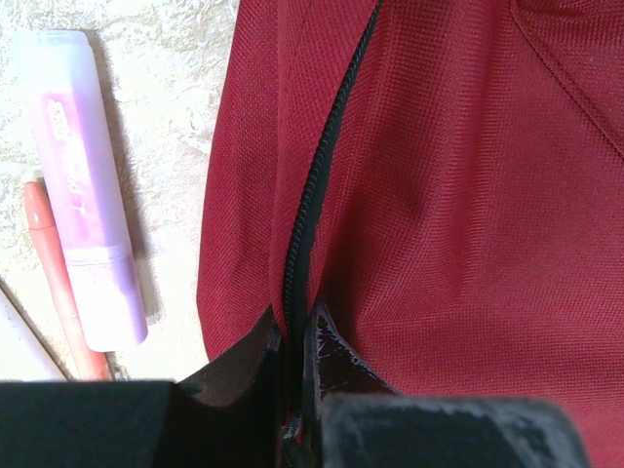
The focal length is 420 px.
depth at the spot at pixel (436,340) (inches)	6
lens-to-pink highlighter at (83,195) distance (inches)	6
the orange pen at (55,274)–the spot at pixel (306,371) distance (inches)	5
